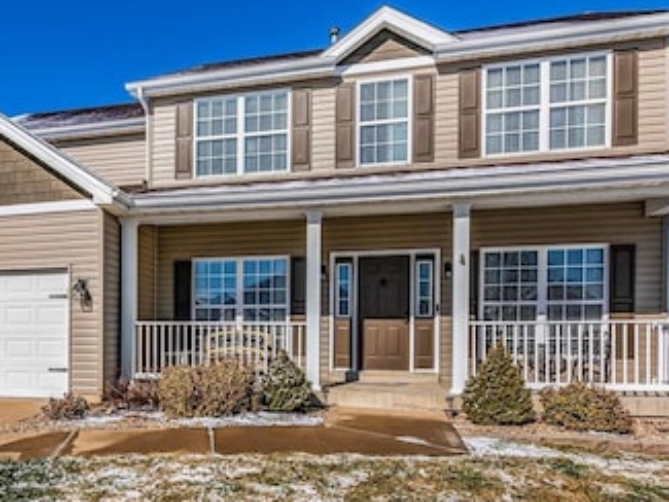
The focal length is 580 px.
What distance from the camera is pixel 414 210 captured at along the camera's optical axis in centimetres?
1008

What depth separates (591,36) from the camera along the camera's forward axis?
10.5m

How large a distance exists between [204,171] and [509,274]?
19.5 ft

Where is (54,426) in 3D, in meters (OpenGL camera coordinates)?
(-3.80, -2.39, -7.30)

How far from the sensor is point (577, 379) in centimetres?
912

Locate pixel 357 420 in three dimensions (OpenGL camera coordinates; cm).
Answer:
(25, -233, -818)

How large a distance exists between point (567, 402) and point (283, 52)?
334 inches

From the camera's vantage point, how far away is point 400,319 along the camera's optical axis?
1096 cm

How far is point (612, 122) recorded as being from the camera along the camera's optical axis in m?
10.5

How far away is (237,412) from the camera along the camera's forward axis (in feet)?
27.4

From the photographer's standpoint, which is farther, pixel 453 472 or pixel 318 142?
pixel 318 142

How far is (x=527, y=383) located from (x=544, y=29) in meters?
5.88

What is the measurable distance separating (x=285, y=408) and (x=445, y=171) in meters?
4.66

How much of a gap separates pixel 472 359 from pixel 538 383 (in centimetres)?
97

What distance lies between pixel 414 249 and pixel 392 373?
2255mm

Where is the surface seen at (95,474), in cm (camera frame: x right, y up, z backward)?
(-232, -217, -530)

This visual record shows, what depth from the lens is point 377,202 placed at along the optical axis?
9.26m

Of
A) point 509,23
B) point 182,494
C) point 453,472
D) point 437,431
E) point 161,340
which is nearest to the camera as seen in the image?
point 182,494

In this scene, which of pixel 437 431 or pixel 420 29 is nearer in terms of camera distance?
pixel 437 431

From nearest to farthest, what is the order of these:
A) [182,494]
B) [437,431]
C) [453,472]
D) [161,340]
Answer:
[182,494] < [453,472] < [437,431] < [161,340]

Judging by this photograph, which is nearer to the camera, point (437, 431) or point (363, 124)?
point (437, 431)

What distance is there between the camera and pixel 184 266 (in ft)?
37.0

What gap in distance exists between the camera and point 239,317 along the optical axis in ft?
36.5
